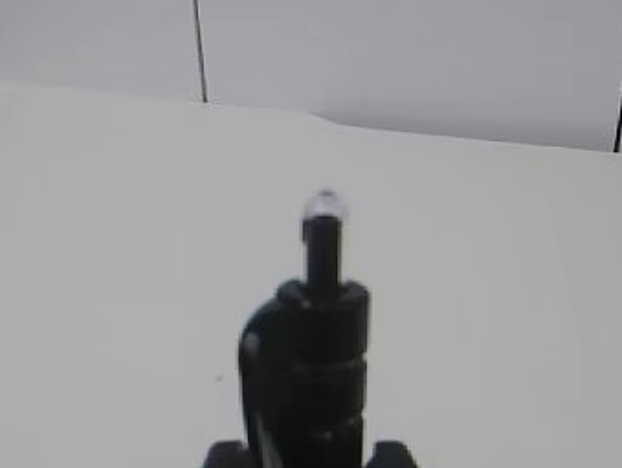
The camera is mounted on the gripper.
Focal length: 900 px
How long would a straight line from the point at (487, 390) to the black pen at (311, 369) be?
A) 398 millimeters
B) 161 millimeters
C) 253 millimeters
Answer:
A
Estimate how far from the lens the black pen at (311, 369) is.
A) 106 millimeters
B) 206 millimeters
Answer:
A
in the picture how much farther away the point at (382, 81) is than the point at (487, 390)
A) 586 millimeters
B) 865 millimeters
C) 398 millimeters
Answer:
C
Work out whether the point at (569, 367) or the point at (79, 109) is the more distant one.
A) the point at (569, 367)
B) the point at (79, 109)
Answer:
B
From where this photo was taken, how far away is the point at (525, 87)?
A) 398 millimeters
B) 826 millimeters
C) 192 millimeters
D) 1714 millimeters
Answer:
B
